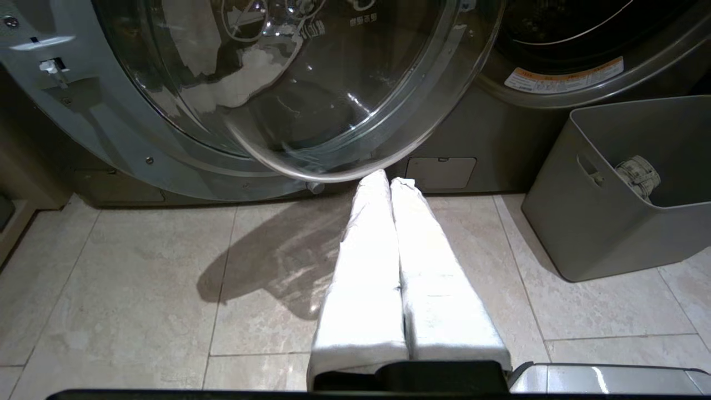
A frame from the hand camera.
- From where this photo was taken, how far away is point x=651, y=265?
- The camera is 31.8 inches from point x=651, y=265.
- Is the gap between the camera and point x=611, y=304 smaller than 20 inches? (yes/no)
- no
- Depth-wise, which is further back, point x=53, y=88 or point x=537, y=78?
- Farther: point x=537, y=78
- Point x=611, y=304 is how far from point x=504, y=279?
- My estimate is 9.1 inches.
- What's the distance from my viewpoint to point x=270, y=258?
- Looks like 32.5 inches.
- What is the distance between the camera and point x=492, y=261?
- Depth: 32.8 inches.
